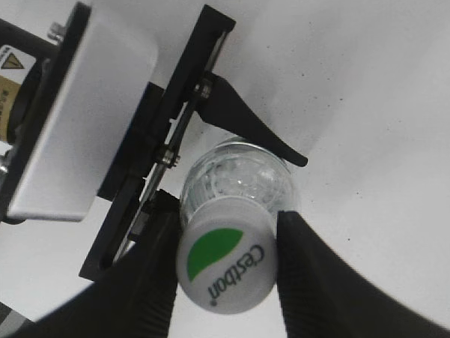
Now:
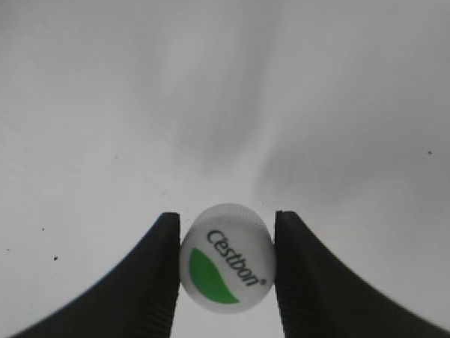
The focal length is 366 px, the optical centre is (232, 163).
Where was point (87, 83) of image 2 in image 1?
[420, 241]
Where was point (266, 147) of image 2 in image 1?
out of view
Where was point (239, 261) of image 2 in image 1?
moved
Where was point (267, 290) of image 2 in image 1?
moved
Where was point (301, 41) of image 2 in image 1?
out of view
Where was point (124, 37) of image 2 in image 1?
[449, 225]
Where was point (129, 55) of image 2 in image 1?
[448, 233]
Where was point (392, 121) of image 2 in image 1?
out of view
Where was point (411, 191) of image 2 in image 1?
out of view
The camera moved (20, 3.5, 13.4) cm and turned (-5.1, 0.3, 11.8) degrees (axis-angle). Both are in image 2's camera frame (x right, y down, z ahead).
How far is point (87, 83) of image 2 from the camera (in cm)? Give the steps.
In image 1: (420, 241)
Lens distortion: small
Without the rotation = (420, 241) rotated by (5.1, -0.3, -11.8) degrees = (424, 168)
Shift in x = 424 - 87 = 337 px
Pixels from centre = 424 - 232 = 192 px
Depth = (focal length * move right - pixels from centre * move ahead) / shift = (366 * 20 - 192 * 13.4) / 337 = (7320 - 2572.8) / 337 = 4747.2 / 337 = 14.1 cm
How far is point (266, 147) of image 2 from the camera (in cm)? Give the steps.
In image 1: out of view, so can't triangulate
Depth ≈ 14.3 cm
